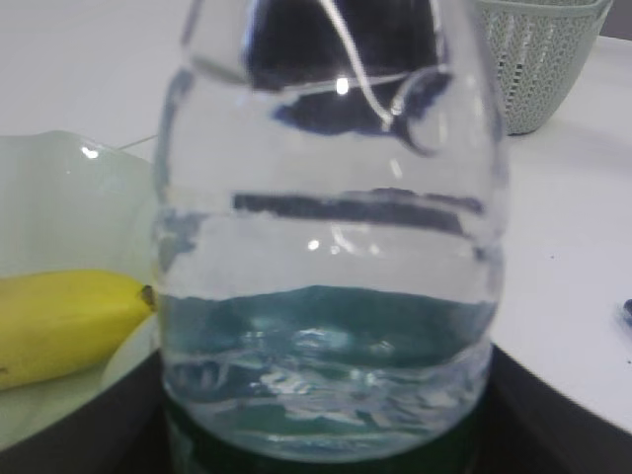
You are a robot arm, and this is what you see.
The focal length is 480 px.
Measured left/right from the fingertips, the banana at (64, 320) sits 8.4cm to the left.
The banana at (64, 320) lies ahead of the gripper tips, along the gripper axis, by 3.4cm.
